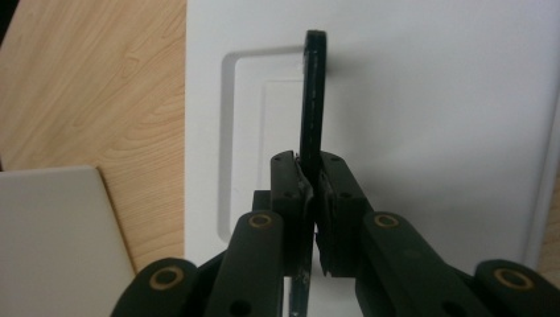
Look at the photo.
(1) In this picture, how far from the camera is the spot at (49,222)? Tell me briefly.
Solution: Maybe 250mm.
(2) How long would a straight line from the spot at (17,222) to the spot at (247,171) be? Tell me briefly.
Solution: 214mm
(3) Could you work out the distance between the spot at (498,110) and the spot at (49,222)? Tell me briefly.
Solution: Around 329mm, point to point.
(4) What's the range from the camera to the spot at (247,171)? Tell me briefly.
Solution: Roughly 163mm.
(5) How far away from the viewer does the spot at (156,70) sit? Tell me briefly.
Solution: Around 239mm.
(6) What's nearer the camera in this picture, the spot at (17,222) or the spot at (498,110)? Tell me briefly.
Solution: the spot at (498,110)
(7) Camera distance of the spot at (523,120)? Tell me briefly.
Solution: Estimated at 112mm.
